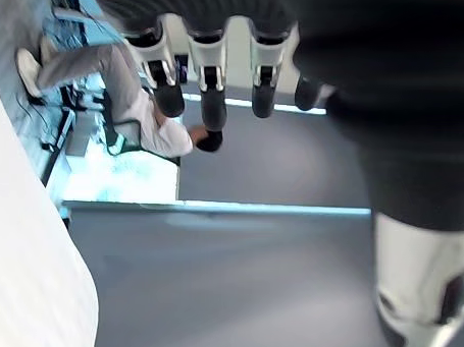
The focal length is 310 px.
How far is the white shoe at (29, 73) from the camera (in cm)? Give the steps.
Physical size: about 20.4 cm
Edges: (29, 51), (29, 93)
Apparent size = 93 - 51 = 42 px
Distance = focal length * physical size / apparent size = 310 * 20.4 / 42 = 150.6 cm
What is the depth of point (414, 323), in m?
0.084
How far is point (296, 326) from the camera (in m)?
1.507
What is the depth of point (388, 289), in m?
0.086
